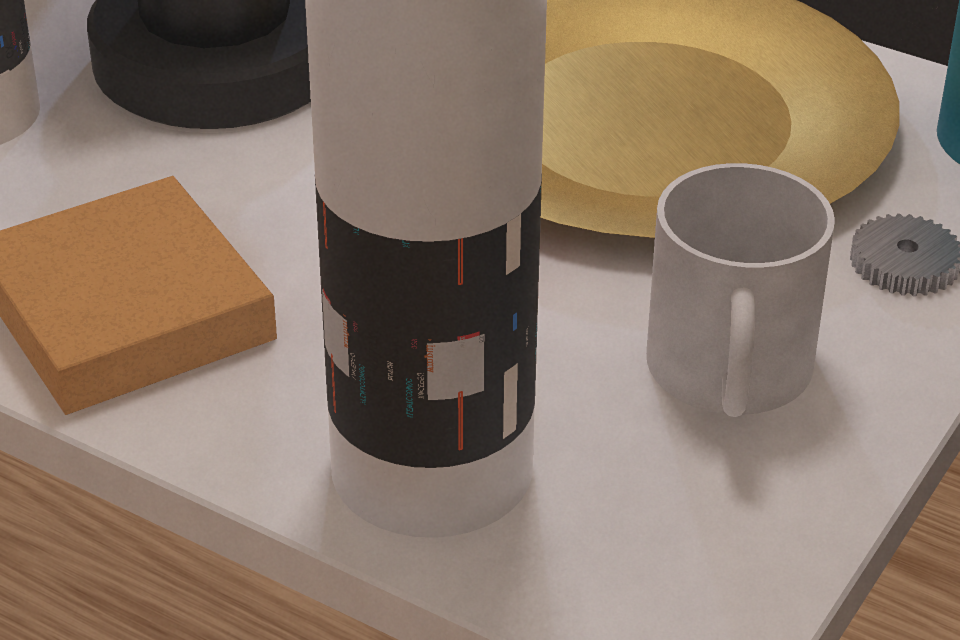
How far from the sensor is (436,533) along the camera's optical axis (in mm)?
852

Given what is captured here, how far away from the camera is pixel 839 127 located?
1075mm

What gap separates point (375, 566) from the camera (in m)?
0.840

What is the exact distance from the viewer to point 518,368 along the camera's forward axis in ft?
2.688

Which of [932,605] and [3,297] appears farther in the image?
[932,605]

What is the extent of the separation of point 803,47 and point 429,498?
1.385 ft

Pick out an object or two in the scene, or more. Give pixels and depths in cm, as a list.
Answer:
- plate (701, 102): 110.6 cm
- mug (738, 298): 86.2 cm

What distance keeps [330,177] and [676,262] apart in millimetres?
187

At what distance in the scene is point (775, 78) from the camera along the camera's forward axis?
3.686ft

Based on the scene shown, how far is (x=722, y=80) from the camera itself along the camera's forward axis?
1.124 m

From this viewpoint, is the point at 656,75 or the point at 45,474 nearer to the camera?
the point at 656,75

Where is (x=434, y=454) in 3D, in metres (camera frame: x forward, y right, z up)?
(0.824, -0.018, -0.054)

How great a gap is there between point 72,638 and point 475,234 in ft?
3.984

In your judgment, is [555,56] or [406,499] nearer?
[406,499]

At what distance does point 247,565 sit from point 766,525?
8.76 inches

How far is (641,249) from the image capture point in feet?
3.314

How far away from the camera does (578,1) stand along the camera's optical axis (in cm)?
117.0

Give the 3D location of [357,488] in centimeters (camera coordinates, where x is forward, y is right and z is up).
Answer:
(85.3, -5.1, -7.1)
